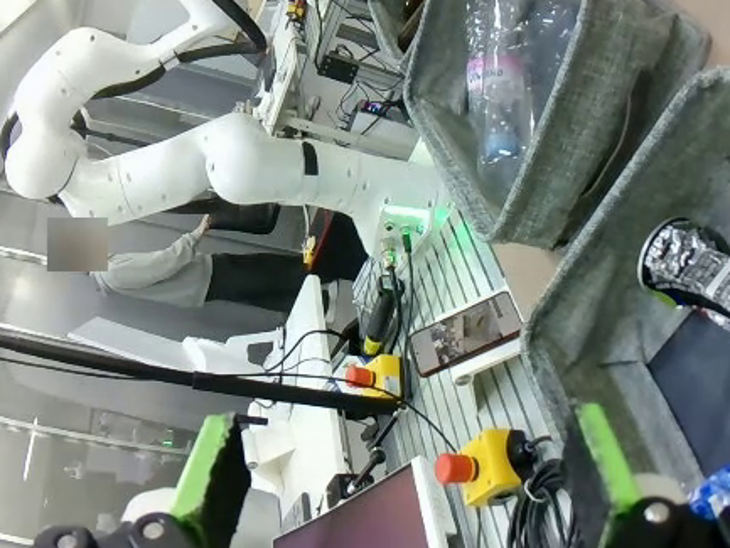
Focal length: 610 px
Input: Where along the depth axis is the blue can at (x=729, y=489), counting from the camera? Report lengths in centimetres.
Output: About 26.1 centimetres from the camera.
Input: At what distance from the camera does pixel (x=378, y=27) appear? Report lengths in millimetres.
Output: That's 836 millimetres.
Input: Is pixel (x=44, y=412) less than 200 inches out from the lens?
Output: Yes
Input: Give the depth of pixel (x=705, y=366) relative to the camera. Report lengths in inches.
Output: 13.0 inches, roughly.
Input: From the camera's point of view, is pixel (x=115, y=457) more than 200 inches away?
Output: No
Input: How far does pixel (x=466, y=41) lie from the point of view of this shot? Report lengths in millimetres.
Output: Roughly 635 millimetres from the viewpoint.
